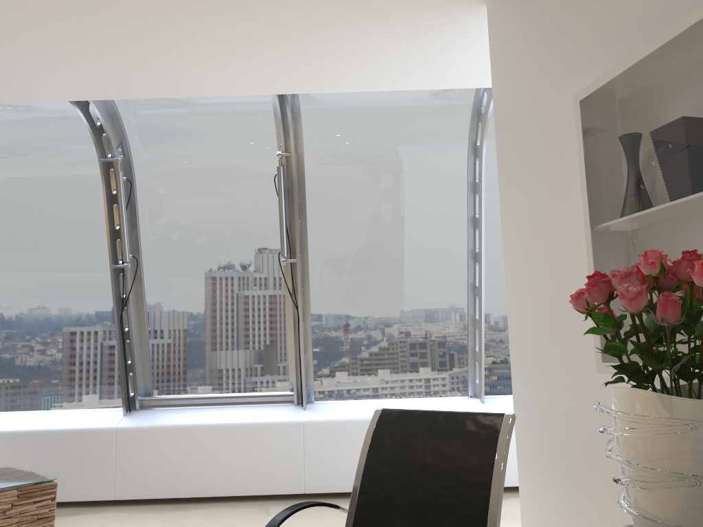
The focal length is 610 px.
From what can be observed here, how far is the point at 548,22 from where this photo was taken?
251 centimetres

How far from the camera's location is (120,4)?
2947 mm

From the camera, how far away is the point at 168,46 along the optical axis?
3365mm

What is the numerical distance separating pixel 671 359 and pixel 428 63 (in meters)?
2.85

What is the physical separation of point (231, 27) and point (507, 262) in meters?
1.87

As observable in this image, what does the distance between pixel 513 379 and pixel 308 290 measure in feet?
9.20

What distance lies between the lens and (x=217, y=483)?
495cm

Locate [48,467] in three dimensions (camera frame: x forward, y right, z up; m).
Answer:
(4.96, -2.47, -1.67)

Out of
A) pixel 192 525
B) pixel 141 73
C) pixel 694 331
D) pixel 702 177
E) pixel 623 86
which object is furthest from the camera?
pixel 192 525

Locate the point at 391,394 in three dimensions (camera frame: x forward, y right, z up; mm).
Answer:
(5544, 366, -1197)

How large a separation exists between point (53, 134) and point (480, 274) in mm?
3734

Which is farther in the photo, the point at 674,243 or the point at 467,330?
the point at 467,330

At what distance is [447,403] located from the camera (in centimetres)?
527

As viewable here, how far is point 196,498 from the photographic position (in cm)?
512

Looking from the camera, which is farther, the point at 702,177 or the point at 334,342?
the point at 334,342

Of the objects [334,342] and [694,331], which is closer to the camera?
[694,331]

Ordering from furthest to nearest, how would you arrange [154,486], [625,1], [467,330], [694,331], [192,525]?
[467,330] > [154,486] > [192,525] > [625,1] > [694,331]

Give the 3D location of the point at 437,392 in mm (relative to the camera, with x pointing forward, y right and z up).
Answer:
(5542, 784, -1172)

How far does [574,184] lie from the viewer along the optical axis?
91.7 inches

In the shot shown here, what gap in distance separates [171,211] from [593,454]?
408 centimetres

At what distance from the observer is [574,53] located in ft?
7.63

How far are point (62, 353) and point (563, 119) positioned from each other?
4.79 meters

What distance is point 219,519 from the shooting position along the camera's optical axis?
4470 millimetres
